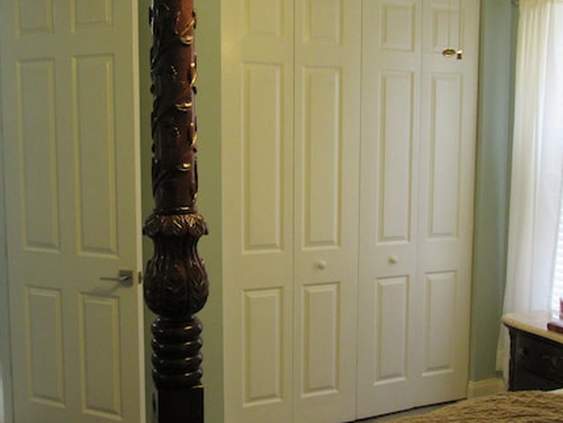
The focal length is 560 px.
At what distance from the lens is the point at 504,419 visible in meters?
1.34

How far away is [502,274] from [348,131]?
1231mm

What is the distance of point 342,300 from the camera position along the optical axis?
112 inches

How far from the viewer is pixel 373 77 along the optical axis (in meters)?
2.82

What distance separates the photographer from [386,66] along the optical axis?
9.32 feet

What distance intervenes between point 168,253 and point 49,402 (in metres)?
1.89

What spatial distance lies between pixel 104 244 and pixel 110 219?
12cm

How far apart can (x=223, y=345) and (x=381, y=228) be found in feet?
3.26

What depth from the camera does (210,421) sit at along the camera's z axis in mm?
2627

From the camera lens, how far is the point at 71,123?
2.50 meters

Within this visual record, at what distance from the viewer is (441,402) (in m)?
3.12

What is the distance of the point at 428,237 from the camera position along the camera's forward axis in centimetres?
300

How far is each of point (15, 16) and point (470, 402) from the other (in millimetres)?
2442

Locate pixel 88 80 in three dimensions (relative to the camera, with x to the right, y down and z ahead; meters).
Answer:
(-0.84, -0.57, 2.46)

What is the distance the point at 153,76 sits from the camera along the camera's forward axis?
118cm

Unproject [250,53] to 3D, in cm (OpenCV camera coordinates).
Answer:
(-14, -73, 261)

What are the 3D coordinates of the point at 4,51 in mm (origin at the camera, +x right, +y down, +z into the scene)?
(-1263, -729, 2576)

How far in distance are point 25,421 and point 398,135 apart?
2.32 metres

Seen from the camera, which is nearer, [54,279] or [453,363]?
[54,279]

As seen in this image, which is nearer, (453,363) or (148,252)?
(148,252)

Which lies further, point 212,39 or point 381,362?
point 381,362
